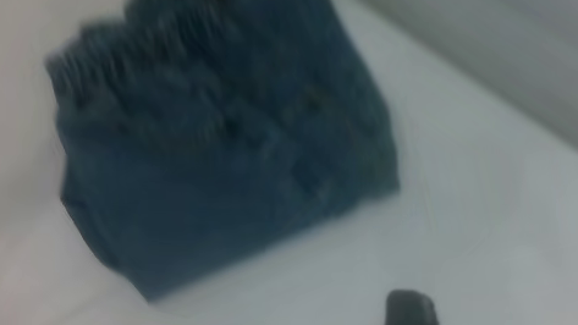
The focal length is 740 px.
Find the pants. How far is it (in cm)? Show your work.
Position in the image: (223, 136)
Opposite edges: (63, 182), (356, 51)
Apparent size = sqrt((356 - 63)^2 + (182 - 51)^2) = 321 px
Actual size: about 28.8 cm
Distance = focal length * actual size / apparent size = 740 * 28.8 / 321 = 66.4 cm
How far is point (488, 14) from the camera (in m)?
0.726
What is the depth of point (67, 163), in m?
0.648
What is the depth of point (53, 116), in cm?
68.0
